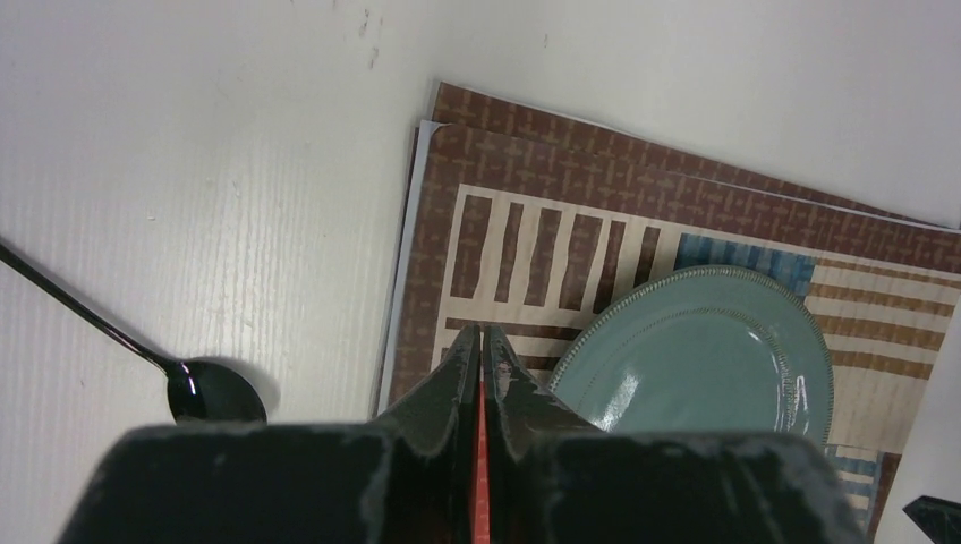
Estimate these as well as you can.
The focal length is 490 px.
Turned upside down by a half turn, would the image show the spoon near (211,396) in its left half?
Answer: no
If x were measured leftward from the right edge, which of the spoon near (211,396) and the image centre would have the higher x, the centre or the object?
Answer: the object
